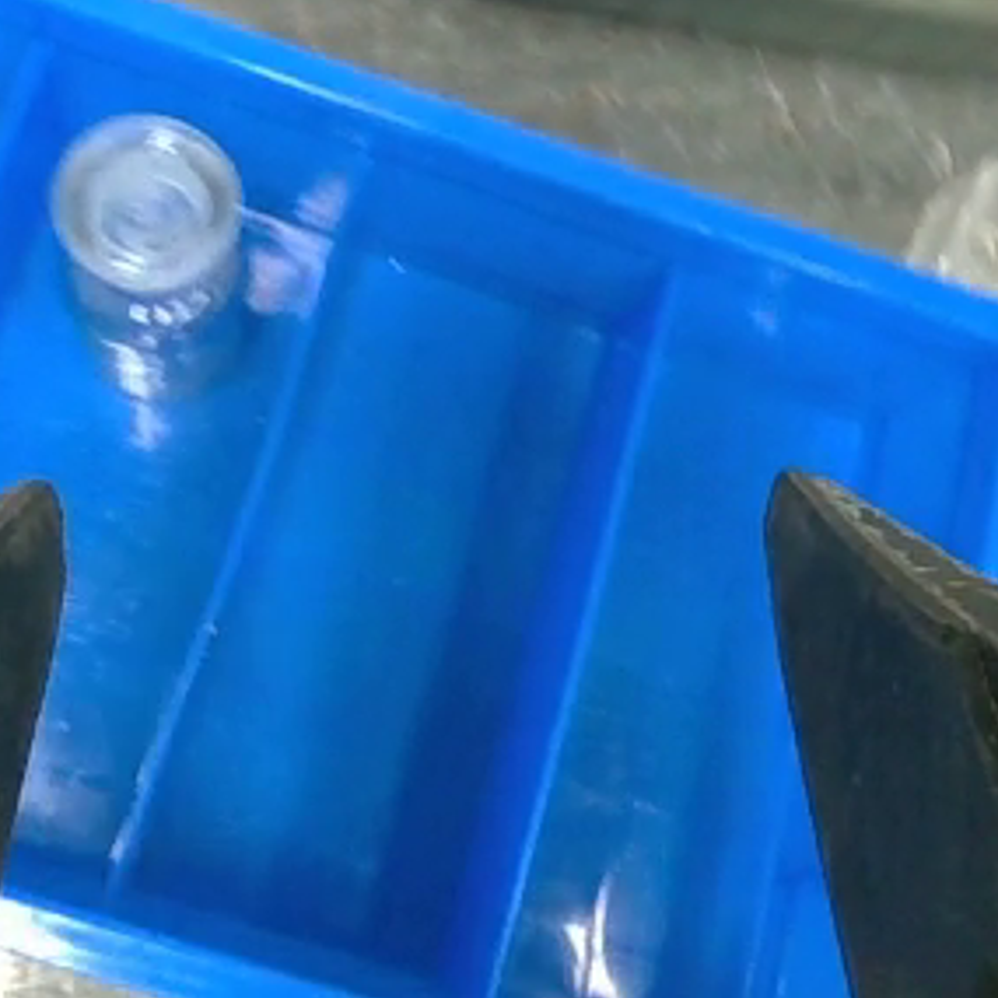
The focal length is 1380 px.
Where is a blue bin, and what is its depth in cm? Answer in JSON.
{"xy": [414, 779], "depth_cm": 35.2}
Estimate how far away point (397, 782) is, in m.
0.351
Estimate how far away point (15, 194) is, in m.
0.344
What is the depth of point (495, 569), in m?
0.372
